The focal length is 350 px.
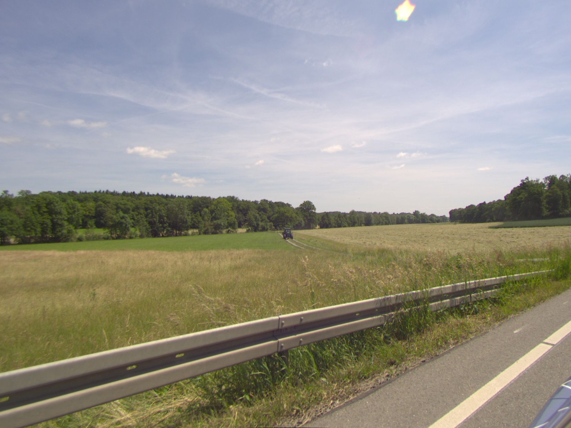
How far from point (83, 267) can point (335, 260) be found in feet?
69.4

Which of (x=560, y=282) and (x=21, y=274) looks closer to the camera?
(x=560, y=282)

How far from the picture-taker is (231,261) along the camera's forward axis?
2905cm

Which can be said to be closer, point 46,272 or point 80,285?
point 80,285

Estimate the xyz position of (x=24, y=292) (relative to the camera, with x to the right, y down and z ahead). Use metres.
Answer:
(-13.68, 3.96, 18.74)

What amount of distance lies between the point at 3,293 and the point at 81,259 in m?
23.2

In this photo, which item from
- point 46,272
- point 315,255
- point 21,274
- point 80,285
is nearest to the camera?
point 80,285

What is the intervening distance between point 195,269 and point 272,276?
6.91m

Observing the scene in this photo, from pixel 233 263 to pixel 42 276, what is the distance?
13.8 meters

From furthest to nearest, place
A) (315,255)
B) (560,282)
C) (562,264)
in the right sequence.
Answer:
(315,255)
(562,264)
(560,282)

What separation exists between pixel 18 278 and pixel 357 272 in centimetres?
2418

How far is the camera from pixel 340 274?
68.7ft

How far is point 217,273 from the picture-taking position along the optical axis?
2455cm

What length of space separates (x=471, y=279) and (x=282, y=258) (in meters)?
21.3

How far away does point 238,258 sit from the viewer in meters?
33.4

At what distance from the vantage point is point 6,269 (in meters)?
32.0

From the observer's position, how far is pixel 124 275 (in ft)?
86.7

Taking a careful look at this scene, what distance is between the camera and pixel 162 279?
74.7ft

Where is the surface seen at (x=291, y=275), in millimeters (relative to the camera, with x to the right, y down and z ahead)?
(379, 3708, 22241)

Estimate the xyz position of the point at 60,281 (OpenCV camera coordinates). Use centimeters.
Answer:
(-1509, 437, 2394)

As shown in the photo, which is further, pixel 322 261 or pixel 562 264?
pixel 322 261

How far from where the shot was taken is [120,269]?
2745 cm

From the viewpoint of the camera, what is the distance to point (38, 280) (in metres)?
23.8
